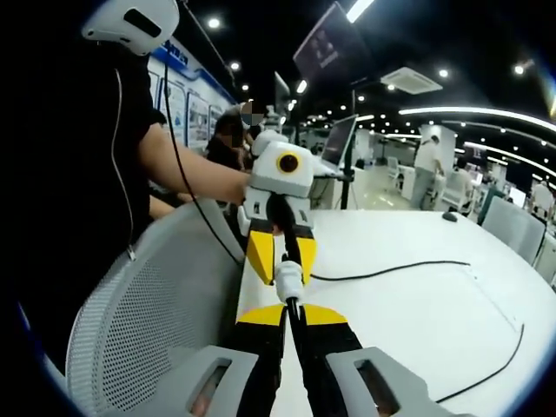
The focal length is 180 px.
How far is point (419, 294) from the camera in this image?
0.278m

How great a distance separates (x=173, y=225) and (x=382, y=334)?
373mm

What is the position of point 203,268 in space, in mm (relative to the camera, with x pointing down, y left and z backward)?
(89, 134, -277)

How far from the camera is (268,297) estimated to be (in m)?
0.297

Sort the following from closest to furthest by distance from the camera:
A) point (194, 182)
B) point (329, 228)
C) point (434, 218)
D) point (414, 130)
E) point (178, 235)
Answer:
point (178, 235) → point (194, 182) → point (329, 228) → point (434, 218) → point (414, 130)

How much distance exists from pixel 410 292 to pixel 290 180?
328 mm

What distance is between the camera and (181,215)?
27.8 cm

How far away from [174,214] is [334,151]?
676mm

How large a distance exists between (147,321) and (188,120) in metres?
2.826

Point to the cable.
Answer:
(294, 307)

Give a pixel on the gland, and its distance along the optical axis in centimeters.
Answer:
[287, 276], 13.2 centimeters

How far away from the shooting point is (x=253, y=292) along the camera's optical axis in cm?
30.8

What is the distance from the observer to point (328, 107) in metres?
4.466

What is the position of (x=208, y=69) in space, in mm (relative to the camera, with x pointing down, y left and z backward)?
(-2591, 1344, -2305)

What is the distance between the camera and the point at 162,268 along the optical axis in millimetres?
203

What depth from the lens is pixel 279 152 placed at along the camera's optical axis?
217 millimetres

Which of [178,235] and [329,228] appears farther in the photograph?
[329,228]

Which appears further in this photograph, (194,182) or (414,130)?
(414,130)

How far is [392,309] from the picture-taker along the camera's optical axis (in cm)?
25.6
